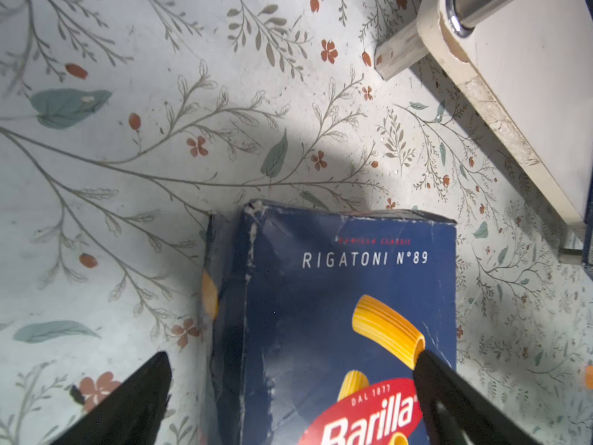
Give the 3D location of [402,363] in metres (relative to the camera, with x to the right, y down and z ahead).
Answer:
(0.058, 0.073, 0.138)

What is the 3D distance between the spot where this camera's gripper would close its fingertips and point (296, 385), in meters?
0.016

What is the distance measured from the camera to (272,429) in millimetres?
98

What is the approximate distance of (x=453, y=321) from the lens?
0.517ft

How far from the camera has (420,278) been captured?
5.76 inches

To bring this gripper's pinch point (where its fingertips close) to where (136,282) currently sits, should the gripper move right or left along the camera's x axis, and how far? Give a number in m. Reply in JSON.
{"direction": "left", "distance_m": 0.085}

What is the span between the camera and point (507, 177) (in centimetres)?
33.1

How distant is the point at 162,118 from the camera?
0.457 ft

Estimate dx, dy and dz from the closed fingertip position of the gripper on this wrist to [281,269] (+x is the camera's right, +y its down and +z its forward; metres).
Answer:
(-0.004, -0.034, 0.006)

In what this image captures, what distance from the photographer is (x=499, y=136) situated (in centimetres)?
21.6

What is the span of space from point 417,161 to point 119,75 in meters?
0.241

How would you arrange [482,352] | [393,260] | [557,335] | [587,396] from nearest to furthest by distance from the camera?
1. [393,260]
2. [482,352]
3. [557,335]
4. [587,396]

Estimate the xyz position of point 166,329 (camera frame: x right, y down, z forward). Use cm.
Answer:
(-7.5, 5.7, 14.2)

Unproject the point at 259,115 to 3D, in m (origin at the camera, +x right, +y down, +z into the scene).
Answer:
(-0.025, -0.067, 0.167)

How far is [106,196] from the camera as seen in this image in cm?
12.8

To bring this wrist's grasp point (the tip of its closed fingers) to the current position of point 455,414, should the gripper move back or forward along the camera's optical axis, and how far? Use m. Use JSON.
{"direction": "back", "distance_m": 0.020}

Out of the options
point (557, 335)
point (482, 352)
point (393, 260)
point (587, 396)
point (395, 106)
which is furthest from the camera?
point (587, 396)

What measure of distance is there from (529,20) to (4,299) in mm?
390

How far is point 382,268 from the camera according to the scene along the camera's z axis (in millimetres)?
131

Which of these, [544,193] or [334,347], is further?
[544,193]

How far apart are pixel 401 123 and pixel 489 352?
29.2 cm

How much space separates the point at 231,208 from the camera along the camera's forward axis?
159mm

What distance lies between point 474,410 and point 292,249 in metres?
0.071

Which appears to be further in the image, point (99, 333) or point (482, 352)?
point (482, 352)

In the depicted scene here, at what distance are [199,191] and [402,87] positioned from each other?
7.99 inches
